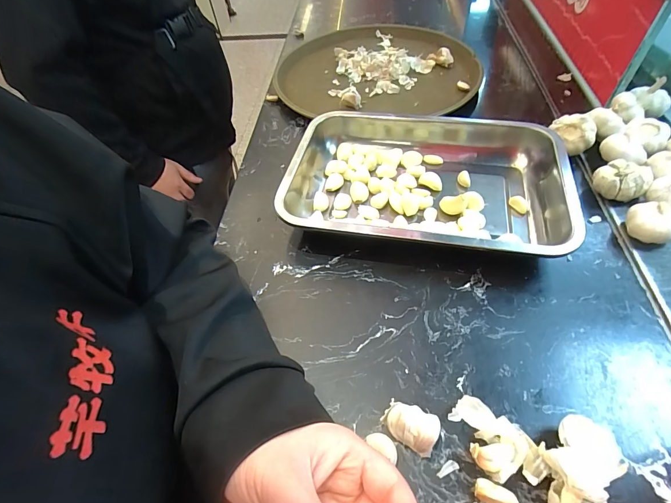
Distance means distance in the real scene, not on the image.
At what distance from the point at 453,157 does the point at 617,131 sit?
0.618 feet

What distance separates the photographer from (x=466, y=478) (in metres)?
0.26

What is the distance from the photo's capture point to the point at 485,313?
33.9cm

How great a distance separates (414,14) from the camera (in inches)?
26.00

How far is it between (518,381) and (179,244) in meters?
0.31

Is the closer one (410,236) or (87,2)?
(410,236)

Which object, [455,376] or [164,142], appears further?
[164,142]

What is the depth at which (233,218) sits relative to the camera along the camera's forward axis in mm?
432

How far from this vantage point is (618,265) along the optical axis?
1.150 ft

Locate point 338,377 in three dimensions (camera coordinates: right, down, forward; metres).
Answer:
(0.003, 0.113, 0.314)

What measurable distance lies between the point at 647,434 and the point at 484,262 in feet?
0.62

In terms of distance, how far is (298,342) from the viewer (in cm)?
33.5

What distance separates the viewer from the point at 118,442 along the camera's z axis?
0.18 m

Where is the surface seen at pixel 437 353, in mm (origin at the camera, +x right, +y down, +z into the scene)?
(95, 94, 319)

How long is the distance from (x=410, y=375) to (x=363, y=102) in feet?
1.34

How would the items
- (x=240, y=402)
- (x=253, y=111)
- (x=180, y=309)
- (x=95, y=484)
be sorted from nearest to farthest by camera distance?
(x=95, y=484) < (x=240, y=402) < (x=180, y=309) < (x=253, y=111)

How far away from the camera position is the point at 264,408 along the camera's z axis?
216 mm

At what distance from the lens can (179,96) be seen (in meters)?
0.72

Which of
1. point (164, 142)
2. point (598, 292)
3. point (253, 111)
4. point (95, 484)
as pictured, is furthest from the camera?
point (253, 111)

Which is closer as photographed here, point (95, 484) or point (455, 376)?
point (95, 484)

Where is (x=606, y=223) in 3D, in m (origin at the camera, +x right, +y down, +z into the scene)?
(0.304, -0.031, 0.382)

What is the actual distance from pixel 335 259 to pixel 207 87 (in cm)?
56.0

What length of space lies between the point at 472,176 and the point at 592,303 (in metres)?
0.20
